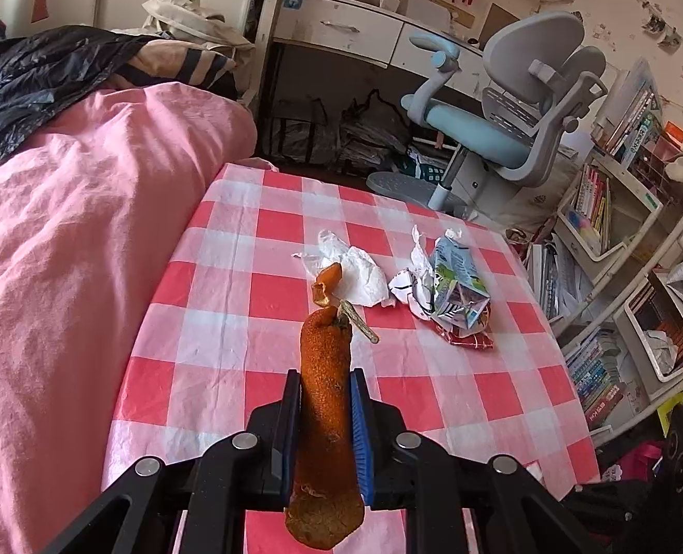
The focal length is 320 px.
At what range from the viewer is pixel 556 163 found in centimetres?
79.9

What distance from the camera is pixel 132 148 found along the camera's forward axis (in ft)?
1.035

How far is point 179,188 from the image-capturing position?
34.1 cm

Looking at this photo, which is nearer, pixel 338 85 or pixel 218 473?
pixel 218 473

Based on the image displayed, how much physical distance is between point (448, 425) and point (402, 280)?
14.8 cm

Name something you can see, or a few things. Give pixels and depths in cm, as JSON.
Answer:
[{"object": "orange peel strip", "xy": [326, 403], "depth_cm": 10.2}]

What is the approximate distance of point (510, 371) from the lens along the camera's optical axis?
32.0 centimetres

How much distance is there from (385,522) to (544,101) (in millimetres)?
892

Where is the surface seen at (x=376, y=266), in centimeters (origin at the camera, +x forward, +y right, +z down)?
(35.3, 3.8, -1.2)

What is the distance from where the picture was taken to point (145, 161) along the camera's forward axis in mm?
317

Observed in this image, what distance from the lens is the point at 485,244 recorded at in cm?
49.7

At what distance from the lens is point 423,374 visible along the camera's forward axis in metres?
0.284

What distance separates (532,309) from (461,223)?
0.625 feet

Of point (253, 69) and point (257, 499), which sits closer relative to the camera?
point (257, 499)

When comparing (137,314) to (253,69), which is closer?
(137,314)

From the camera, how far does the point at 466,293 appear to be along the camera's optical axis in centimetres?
28.9

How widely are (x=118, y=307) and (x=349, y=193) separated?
35.6 cm

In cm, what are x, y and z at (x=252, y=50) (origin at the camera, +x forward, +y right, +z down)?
(77.7, -25.7, -70.9)
